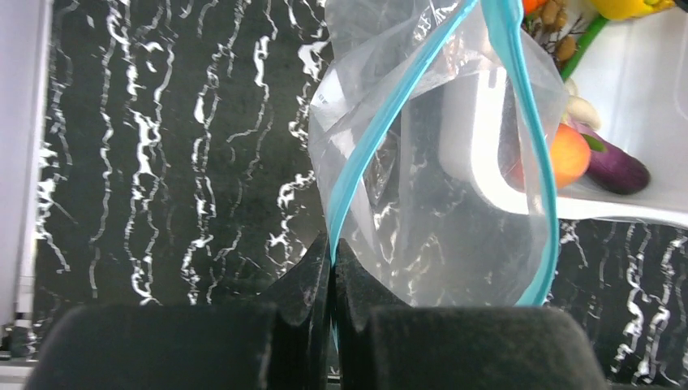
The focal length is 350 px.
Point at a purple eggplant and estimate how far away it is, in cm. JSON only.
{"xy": [617, 167], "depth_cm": 38.7}
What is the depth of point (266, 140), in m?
0.378
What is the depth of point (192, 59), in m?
0.360
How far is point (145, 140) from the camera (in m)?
0.361
